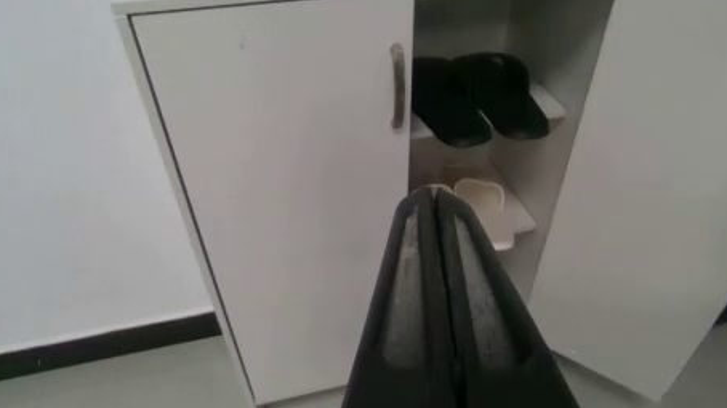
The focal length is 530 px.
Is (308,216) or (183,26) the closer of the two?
(183,26)

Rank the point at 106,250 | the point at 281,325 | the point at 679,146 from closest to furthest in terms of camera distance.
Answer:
1. the point at 679,146
2. the point at 281,325
3. the point at 106,250

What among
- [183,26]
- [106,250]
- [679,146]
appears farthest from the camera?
[106,250]

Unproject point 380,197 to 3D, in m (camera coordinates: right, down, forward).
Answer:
(0.019, -0.007, 0.598)

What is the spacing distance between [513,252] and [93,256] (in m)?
0.70

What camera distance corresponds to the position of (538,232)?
79.4cm

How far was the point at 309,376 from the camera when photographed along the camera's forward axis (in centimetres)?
79.1

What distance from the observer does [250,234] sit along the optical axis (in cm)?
57.8

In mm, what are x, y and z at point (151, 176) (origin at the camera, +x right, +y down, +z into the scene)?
(-322, -41, 817)

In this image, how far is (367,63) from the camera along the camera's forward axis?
1.608 ft

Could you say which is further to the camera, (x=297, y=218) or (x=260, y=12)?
(x=297, y=218)

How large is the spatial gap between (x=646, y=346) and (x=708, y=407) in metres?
0.38

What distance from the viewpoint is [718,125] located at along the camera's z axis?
53.4 cm

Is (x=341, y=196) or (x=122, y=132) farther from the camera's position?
(x=122, y=132)

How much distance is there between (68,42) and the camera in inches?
26.64

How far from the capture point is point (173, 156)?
49.1 cm

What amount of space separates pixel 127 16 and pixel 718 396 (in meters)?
1.16

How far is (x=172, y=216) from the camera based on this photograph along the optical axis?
87.2cm

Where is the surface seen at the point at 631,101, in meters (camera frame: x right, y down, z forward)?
(0.298, -0.114, 0.575)

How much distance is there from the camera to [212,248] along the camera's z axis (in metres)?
0.57

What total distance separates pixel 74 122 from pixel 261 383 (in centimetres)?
44.6

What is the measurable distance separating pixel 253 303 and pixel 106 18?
0.39 meters

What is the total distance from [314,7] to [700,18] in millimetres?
370
